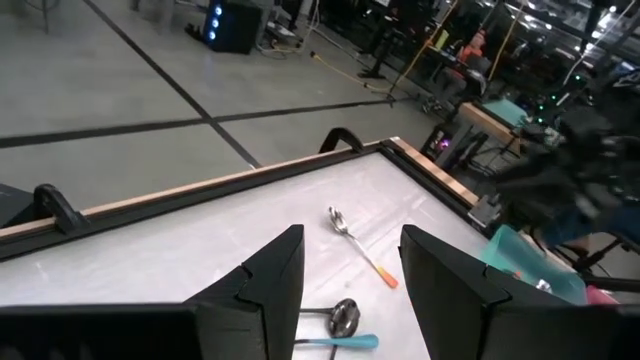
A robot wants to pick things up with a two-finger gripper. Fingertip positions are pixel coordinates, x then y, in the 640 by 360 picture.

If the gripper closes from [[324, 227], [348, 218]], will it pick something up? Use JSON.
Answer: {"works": true}

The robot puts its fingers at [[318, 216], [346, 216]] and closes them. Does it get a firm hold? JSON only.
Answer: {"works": true}

